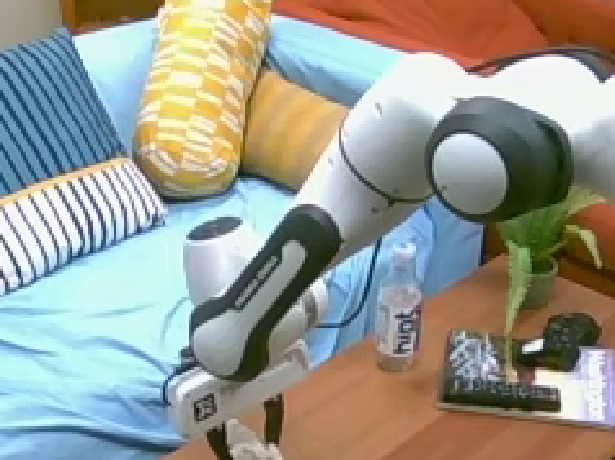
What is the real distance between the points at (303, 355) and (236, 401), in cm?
10.8
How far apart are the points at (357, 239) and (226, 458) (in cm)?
44.2
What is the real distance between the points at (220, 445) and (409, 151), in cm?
53.0
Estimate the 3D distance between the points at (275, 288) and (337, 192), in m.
0.118
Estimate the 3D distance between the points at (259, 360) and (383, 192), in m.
0.235
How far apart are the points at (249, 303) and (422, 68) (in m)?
0.294
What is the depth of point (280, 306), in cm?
103.1
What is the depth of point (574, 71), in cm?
86.0
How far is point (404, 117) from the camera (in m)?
0.904
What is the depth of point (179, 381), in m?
1.235
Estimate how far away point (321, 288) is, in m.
1.158
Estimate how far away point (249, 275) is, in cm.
103.6
